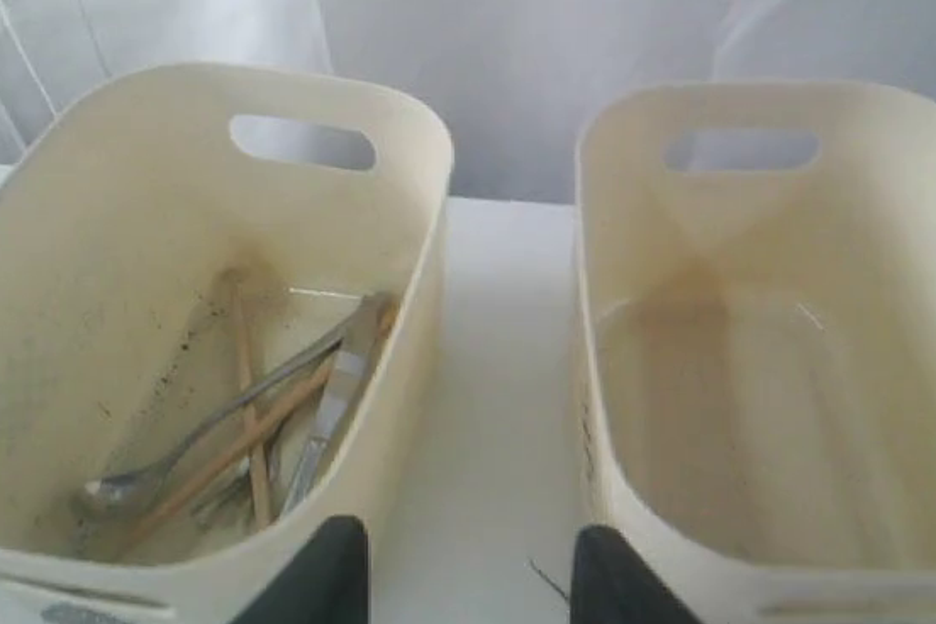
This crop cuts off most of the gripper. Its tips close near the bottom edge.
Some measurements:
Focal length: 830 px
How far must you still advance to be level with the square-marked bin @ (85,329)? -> It's 27.6 cm.
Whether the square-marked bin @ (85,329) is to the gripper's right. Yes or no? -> no
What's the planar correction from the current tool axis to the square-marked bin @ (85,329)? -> It's 18.3 cm left and 4.4 cm down.
